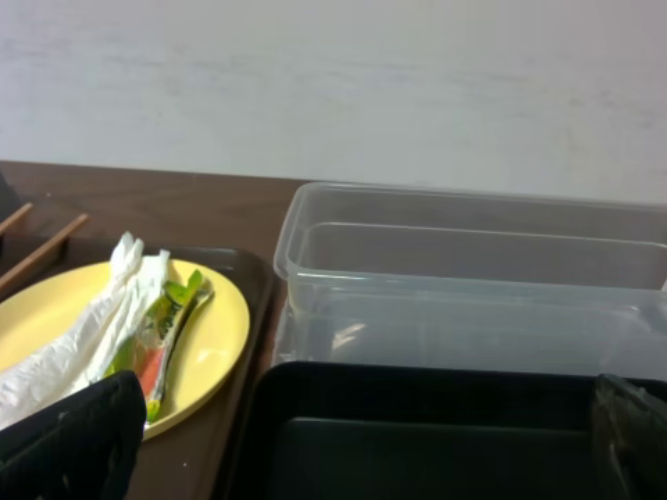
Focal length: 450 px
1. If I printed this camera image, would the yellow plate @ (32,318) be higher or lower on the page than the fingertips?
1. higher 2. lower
1. higher
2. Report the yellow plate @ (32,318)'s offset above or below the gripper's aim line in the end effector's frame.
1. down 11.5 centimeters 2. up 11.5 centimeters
1. down 11.5 centimeters
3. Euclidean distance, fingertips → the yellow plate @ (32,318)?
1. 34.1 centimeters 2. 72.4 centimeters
1. 34.1 centimeters
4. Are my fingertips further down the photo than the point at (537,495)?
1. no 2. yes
1. no
